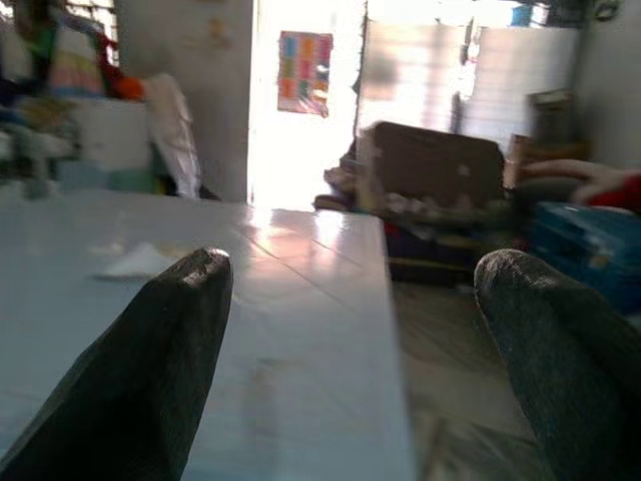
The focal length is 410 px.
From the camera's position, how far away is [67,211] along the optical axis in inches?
33.80

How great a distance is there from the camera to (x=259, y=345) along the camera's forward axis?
376mm

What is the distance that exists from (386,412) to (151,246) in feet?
1.197

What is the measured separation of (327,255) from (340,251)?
3.3 centimetres

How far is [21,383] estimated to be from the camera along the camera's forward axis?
30.0 centimetres

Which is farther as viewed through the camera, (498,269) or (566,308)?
(498,269)

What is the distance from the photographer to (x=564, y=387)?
0.068 metres

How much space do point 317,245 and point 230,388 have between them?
41.4cm

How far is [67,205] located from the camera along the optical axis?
89.4 centimetres

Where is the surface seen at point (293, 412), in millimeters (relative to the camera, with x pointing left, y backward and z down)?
(19, -292, 127)

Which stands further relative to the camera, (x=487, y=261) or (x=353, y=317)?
(x=353, y=317)

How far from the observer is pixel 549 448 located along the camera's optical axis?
7.5cm

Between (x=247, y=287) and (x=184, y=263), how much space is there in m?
0.420

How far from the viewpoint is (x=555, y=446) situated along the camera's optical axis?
73mm

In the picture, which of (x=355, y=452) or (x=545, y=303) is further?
(x=355, y=452)

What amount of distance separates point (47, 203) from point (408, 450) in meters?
0.932

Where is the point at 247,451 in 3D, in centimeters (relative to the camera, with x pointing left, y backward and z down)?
(4.5, -25.4, 13.5)

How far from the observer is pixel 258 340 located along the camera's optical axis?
0.384 metres

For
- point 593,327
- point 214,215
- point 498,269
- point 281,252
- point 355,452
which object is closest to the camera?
point 593,327

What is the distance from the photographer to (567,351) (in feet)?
0.221

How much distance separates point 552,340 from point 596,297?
0.011m

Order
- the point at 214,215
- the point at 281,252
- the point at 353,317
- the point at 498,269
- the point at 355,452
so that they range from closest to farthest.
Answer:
the point at 498,269
the point at 355,452
the point at 353,317
the point at 281,252
the point at 214,215

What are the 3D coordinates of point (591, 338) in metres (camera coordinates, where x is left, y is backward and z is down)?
(-0.043, -0.064, 0.016)
